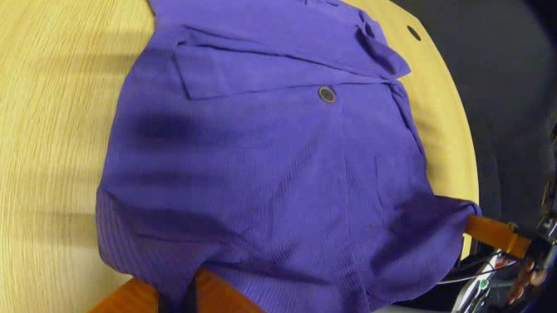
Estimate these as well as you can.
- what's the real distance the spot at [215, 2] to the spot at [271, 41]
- 3.8 inches
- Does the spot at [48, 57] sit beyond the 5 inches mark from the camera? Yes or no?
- yes
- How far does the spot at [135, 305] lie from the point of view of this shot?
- 3.3 inches
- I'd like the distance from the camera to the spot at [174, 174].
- 8.5 inches
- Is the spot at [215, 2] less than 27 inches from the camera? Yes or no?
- yes
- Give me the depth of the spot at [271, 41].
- 12.4 inches
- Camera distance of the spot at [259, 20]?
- 12.7 inches
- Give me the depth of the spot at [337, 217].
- 11.3 inches
